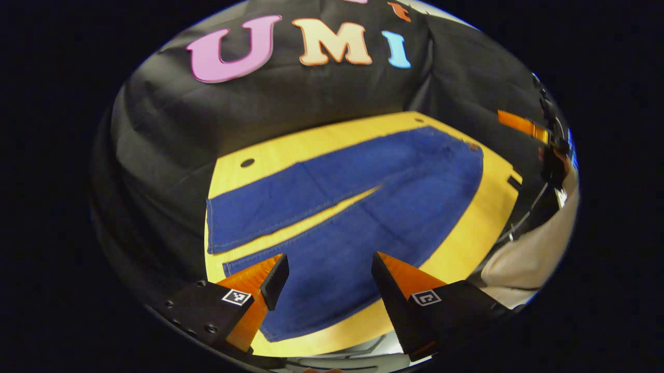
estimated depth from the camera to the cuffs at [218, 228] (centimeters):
29
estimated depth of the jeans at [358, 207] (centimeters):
31
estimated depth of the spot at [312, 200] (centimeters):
34
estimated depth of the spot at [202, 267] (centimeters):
52
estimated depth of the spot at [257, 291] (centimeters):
7
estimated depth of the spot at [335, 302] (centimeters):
17
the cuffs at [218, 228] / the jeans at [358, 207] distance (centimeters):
30
